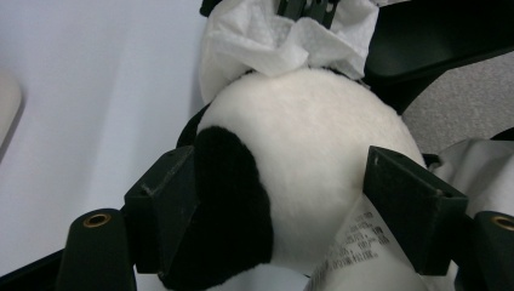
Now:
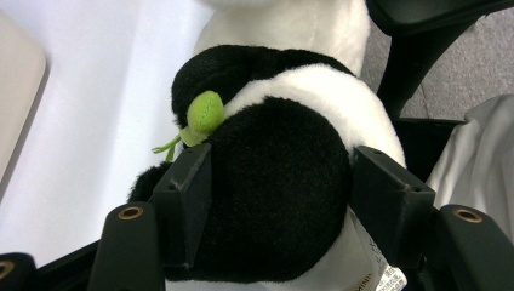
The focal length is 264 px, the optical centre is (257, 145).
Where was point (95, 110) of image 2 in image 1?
[71, 150]
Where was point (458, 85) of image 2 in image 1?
[435, 111]
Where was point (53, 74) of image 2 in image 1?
[29, 108]
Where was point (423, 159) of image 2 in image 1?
hidden
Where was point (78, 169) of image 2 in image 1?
[49, 213]
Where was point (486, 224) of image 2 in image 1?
on the gripper
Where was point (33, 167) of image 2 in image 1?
out of view
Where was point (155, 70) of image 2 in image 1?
[137, 110]
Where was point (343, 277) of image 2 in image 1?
out of view
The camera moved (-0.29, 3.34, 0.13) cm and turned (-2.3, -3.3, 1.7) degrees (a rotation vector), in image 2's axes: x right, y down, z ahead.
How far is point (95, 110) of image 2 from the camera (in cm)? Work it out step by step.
Match in image 1: (71, 150)
Lens distortion: small
Without the rotation = (71, 150) rotated by (2.3, 3.3, -1.7) degrees = (93, 144)
Parallax in y = 144 - 110 = 34 px
Pixels from centre = 144 - 145 = -1 px
Depth = (focal length × move down - pixels from centre × move ahead) / parallax = (264 × 3.34 - (-1) × 0.13) / 34 = (881.76 - (-0.13)) / 34 = 881.89 / 34 = 25.9 cm
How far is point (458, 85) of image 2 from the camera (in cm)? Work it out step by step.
Match in image 1: (435, 111)
Lens distortion: small
Without the rotation = (435, 111) rotated by (2.3, 3.3, -1.7) degrees = (458, 93)
Parallax in y = 93 - 85 = 8 px, too small to triangulate
Estimated depth ≈ 105.3 cm
